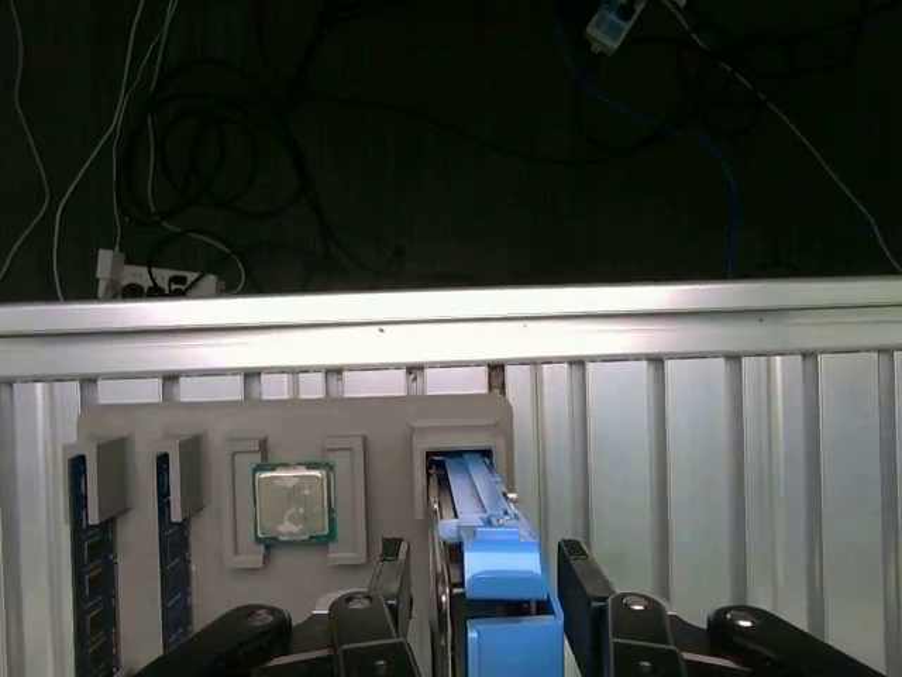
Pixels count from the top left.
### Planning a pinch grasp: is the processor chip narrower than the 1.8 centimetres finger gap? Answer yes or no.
no

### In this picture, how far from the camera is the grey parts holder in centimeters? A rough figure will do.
26

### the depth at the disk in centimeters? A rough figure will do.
12

